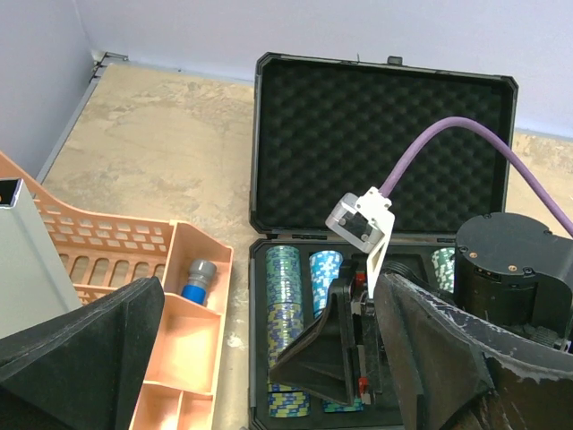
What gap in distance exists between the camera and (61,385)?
0.272 ft

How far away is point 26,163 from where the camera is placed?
1.768 feet

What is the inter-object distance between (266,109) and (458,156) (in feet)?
0.85

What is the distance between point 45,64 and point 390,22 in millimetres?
524

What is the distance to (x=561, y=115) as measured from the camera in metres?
0.71

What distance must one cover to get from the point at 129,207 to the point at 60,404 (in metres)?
0.47

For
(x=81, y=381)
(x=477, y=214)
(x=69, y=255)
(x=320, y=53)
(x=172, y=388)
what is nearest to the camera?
(x=81, y=381)

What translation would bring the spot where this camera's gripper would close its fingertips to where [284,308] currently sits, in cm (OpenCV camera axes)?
(0.4, 7.1, 25.1)

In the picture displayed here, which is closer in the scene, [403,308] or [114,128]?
[403,308]

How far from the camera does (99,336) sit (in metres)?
0.10

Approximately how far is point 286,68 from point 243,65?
10.36 inches

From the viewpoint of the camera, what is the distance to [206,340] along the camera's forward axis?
0.41 metres

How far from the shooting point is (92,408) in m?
0.10

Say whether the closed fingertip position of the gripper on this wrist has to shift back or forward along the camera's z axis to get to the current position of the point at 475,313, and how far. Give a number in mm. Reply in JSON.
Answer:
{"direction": "forward", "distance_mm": 87}

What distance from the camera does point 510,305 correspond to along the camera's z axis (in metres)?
0.22

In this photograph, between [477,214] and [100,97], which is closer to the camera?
[477,214]

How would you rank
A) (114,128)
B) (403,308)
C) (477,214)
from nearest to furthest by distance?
(403,308) → (477,214) → (114,128)

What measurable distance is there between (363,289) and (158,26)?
58.2 centimetres

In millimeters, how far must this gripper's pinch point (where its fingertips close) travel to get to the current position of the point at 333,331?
165

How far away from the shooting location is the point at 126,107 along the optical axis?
0.62 meters

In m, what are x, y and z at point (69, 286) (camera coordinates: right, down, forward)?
(-0.122, 0.040, 0.215)

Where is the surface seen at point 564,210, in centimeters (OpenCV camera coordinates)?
(45.8, -0.8, 62.2)

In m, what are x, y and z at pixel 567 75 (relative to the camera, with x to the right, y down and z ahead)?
(0.480, -0.238, 0.646)

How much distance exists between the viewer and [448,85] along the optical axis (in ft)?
1.58

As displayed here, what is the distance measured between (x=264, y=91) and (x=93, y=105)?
12.69 inches

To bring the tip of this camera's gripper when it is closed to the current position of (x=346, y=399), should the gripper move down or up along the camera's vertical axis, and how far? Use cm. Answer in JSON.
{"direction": "down", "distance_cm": 11.9}

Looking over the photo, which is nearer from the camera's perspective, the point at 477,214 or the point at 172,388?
the point at 172,388
